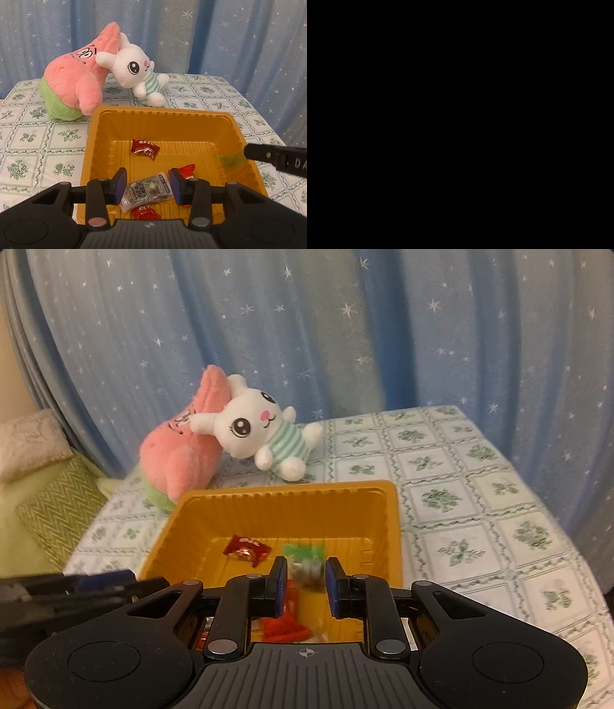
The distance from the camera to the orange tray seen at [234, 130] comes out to 312 millimeters.
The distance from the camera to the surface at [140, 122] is 321 millimeters.
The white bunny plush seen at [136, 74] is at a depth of 364 millimeters.
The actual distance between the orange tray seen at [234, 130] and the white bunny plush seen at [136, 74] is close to 232 millimeters.
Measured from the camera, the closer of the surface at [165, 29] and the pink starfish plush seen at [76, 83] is the pink starfish plush seen at [76, 83].
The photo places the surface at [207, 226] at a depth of 57 millimeters.
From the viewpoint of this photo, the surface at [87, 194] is 79 millimeters away.
